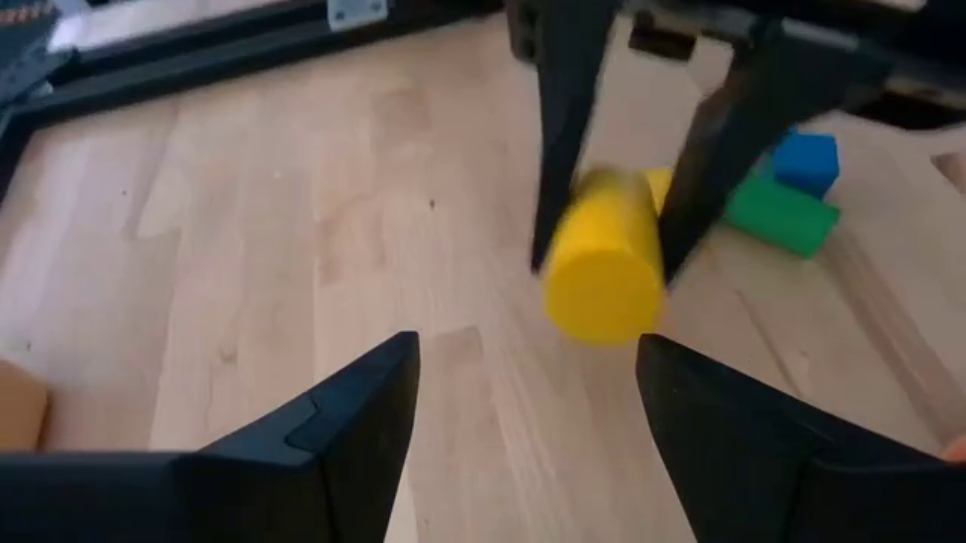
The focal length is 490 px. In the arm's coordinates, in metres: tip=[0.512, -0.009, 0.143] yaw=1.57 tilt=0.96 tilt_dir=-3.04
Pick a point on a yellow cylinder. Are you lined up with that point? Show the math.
Yellow cylinder: at (606, 270)
Spot straight below the gripper: (553, 489)
Offset right in the picture ≈ 0.019 m
Offset up in the picture ≈ 0.020 m
Picture right, in the arm's axes = (cos(yaw), sin(yaw)) = (cos(1.57), sin(1.57)) = (0.001, 1.000)
Picture up, in the arm's axes = (-sin(yaw), cos(yaw)) = (-1.000, 0.001)
Move = offset right × picture right + offset up × picture up = 0.019 × (0.001, 1.000) + 0.020 × (-1.000, 0.001) = (-0.020, 0.019) m
Goal = tip + move = (0.512, -0.009) + (-0.020, 0.019) = (0.492, 0.010) m
Distance to move = √((-0.020)² + 0.019²) = 0.028 m
Lined up (within 0.02 m)? 0.028 ≥ 0.02, so no
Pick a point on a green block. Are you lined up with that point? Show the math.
Green block: at (773, 211)
Spot straight below the gripper: (553, 489)
Offset right in the picture ≈ 0.125 m
Offset up in the picture ≈ 0.125 m
Picture right, in the arm's axes = (cos(yaw), sin(yaw)) = (cos(1.57), sin(1.57)) = (0.001, 1.000)
Picture up, in the arm's axes = (-sin(yaw), cos(yaw)) = (-1.000, 0.001)
Move = offset right × picture right + offset up × picture up = 0.125 × (0.001, 1.000) + 0.125 × (-1.000, 0.001) = (-0.125, 0.125) m
Goal = tip + move = (0.512, -0.009) + (-0.125, 0.125) = (0.387, 0.116) m
Distance to move = √((-0.125)² + 0.125²) = 0.177 m
Lined up (within 0.02 m)? 0.177 ≥ 0.02, so no
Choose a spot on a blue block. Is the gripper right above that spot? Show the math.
Blue block: at (806, 153)
Spot straight below the gripper: (553, 489)
Offset right in the picture ≈ 0.149 m
Offset up in the picture ≈ 0.155 m
Picture right, in the arm's axes = (cos(yaw), sin(yaw)) = (cos(1.57), sin(1.57)) = (0.001, 1.000)
Picture up, in the arm's axes = (-sin(yaw), cos(yaw)) = (-1.000, 0.001)
Move = offset right × picture right + offset up × picture up = 0.149 × (0.001, 1.000) + 0.155 × (-1.000, 0.001) = (-0.155, 0.149) m
Goal = tip + move = (0.512, -0.009) + (-0.155, 0.149) = (0.357, 0.140) m
Distance to move = √((-0.155)² + 0.149²) = 0.215 m
Lined up (within 0.02 m)? 0.215 ≥ 0.02, so no
